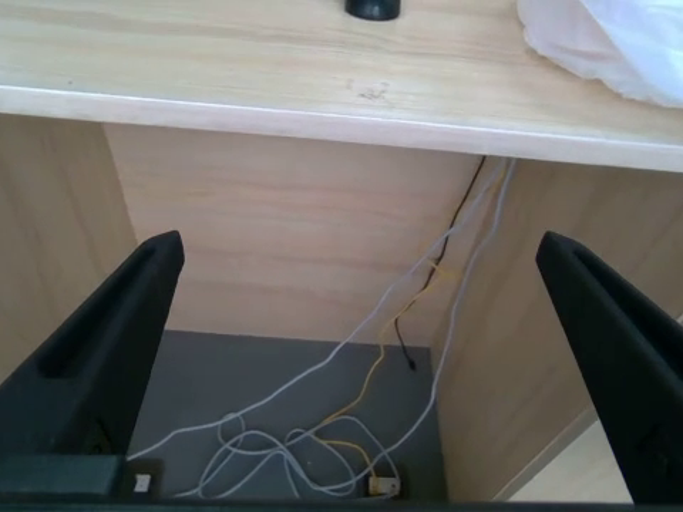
**Let me know the depth of the surface at x=285, y=458.**
approx. 108.1 cm

**Depth estimate for the surface at x=293, y=192, please.**
approx. 93.7 cm

**Okay, how far behind the surface at x=559, y=177 does the surface at x=337, y=158 sit?**
approx. 17.6 cm

**Depth reading at the surface at x=356, y=363?**
approx. 124.9 cm

